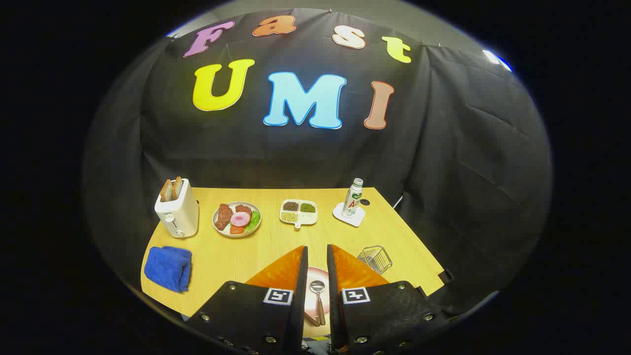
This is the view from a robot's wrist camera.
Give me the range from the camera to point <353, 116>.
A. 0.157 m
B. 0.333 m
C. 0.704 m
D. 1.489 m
C.
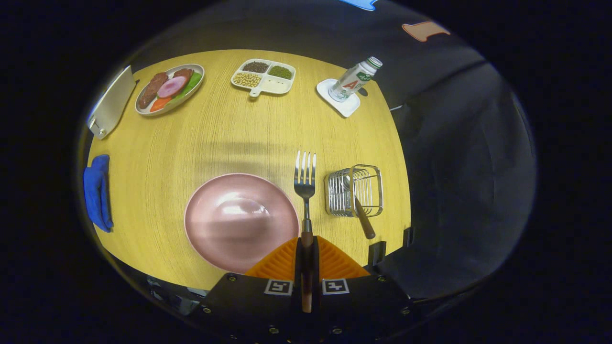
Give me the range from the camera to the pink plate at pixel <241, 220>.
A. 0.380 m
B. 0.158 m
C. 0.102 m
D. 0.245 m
D.
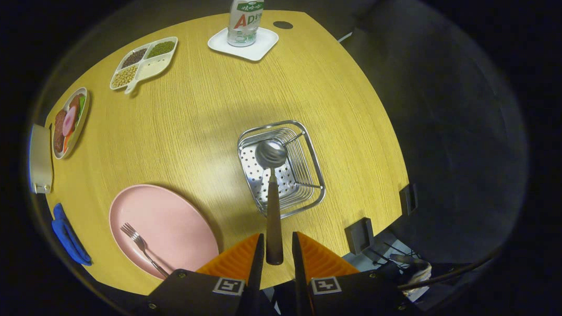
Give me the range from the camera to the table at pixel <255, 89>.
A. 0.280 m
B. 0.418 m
A.
